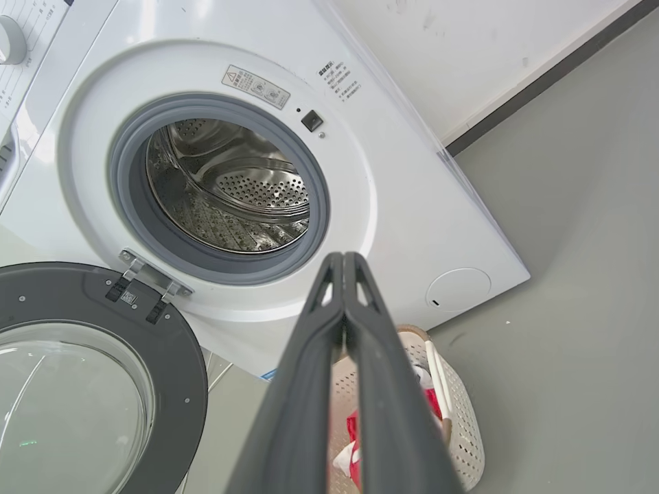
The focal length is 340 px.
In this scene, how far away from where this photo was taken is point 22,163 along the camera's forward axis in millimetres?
490

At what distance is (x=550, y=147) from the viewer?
79.4 cm

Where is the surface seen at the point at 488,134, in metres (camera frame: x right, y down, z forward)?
(0.486, -0.345, 1.021)

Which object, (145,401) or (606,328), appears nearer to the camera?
(606,328)

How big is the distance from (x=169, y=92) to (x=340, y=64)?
224 millimetres

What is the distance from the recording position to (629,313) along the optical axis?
477 mm

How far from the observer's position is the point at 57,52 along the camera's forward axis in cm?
40.3

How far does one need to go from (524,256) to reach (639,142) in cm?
31.4

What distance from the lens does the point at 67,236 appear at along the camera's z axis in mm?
570

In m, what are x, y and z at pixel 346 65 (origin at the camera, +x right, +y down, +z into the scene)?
(0.019, -0.213, 0.394)

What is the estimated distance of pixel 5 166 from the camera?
1.621 feet

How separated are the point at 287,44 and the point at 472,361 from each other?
1.926 ft

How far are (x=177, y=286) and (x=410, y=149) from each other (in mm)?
487

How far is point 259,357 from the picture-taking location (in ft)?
2.489

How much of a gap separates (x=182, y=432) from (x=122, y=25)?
2.032 feet

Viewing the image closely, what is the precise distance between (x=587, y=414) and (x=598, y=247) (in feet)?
0.939

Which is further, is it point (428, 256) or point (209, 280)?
point (209, 280)

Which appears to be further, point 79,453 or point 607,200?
point 607,200

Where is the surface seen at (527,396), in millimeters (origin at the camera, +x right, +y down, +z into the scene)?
(305, 232, 512)

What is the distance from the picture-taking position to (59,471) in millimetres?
491

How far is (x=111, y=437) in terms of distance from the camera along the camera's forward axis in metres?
0.534
